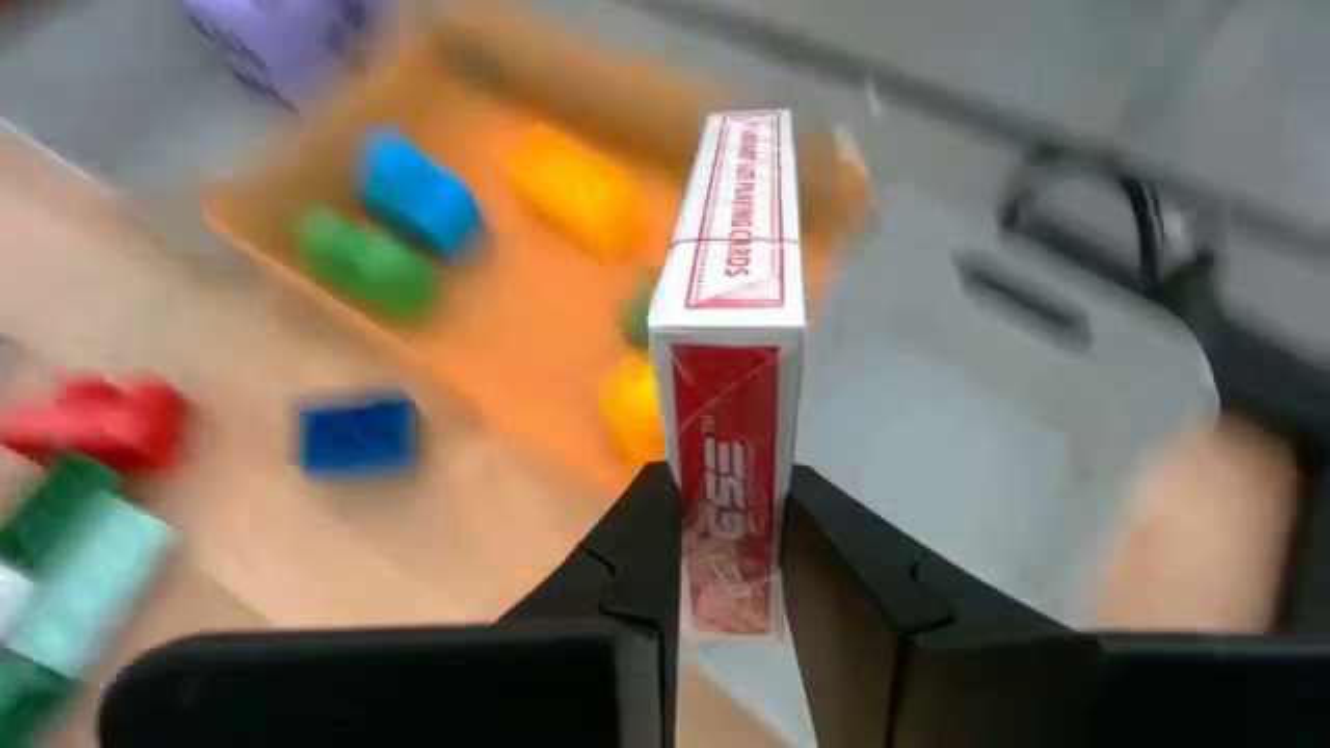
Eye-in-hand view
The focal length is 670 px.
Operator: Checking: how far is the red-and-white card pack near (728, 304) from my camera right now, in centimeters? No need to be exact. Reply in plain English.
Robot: The camera is separated from the red-and-white card pack near (728, 304) by 8 centimeters.
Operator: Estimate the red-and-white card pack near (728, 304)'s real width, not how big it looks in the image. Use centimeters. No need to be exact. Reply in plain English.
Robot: From the image, the width of the red-and-white card pack near (728, 304) is estimated at 2 centimeters.
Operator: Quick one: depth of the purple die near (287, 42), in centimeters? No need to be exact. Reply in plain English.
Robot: The camera depth at the purple die near (287, 42) is 35 centimeters.
